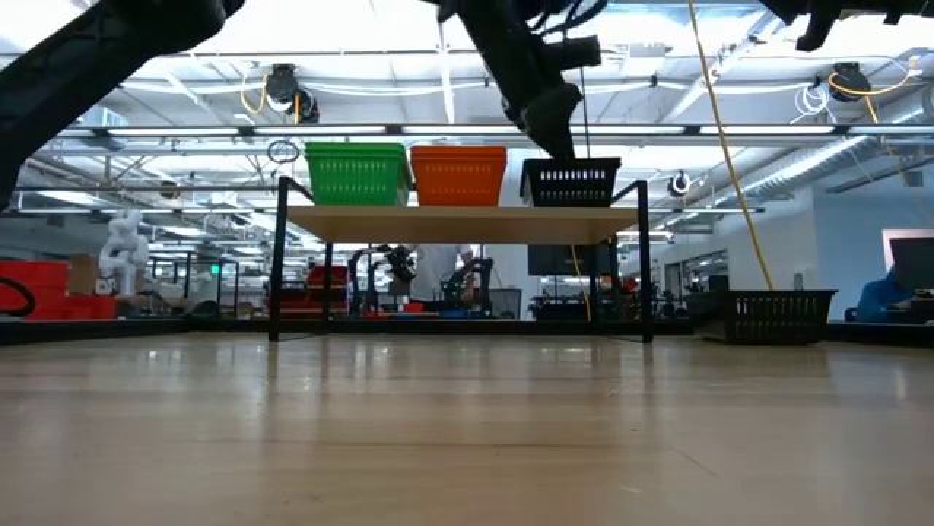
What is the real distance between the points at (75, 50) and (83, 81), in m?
0.02
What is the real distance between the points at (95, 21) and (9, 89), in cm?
8.6
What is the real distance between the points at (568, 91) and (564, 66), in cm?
7.3
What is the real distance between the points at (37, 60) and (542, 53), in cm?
43.7
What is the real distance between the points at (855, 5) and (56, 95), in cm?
66.8
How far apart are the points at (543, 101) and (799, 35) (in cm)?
26.6
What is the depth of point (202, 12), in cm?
43.2
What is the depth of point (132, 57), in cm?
42.1
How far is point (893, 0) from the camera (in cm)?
38.0
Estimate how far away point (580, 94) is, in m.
0.44
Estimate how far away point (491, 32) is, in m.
0.47
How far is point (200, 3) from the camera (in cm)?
42.3
